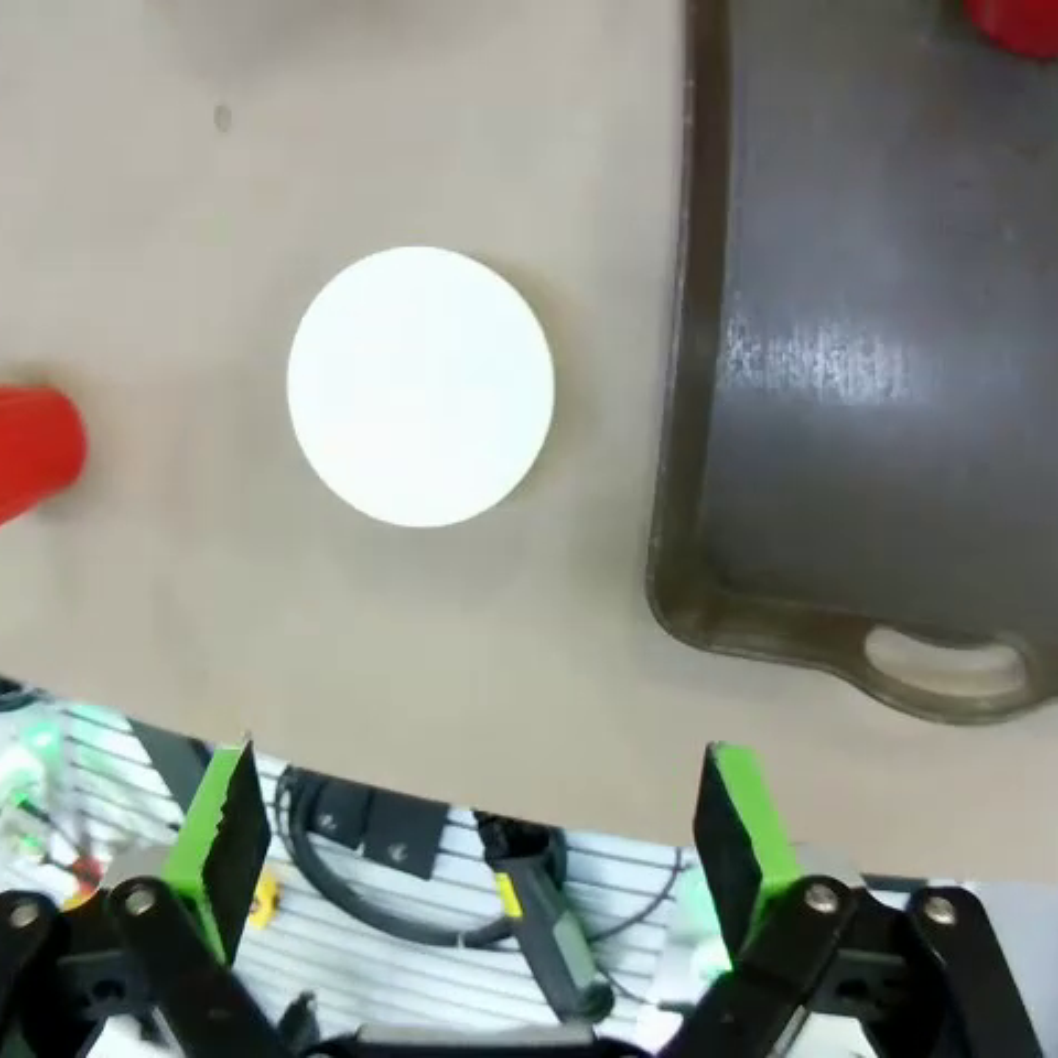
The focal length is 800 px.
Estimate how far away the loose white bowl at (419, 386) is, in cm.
32.2
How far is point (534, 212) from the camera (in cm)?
32.8
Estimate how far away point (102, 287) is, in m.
0.407
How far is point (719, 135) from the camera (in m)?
0.290
